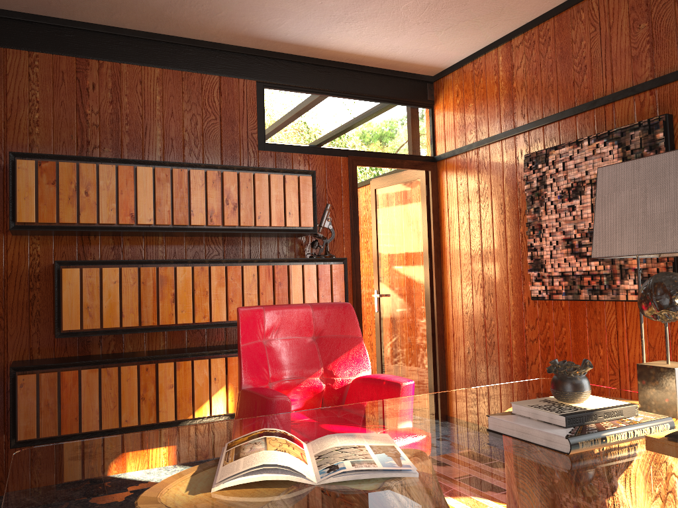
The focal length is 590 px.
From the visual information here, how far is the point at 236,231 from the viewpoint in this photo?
3.38 metres

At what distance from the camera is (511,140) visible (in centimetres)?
369

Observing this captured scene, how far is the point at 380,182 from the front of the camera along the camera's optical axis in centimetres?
485

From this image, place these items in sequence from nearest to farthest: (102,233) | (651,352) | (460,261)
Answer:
(651,352) → (102,233) → (460,261)

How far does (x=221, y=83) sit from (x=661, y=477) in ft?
10.7

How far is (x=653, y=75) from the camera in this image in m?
2.83

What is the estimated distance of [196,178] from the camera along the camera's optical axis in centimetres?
327

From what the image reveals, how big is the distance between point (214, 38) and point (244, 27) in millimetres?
252

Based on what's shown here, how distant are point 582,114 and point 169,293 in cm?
245

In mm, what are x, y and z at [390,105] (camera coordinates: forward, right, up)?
(4283, 379, 1084)

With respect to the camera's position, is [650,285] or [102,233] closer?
[650,285]

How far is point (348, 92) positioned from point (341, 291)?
4.74ft

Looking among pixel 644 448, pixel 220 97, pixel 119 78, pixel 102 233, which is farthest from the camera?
pixel 220 97

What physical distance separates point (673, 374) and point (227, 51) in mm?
3104

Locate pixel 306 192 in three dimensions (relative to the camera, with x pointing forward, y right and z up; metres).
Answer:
(3.57, -0.20, 0.37)

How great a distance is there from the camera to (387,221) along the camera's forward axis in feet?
15.7

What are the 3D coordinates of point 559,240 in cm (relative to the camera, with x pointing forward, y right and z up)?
(327, 123, 8)

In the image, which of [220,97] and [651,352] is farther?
[220,97]

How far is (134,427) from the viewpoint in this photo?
3.08m

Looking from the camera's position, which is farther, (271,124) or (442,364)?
(442,364)

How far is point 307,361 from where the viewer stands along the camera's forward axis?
267cm

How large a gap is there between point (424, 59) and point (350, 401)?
8.39 feet

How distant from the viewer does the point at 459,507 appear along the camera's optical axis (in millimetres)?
1048
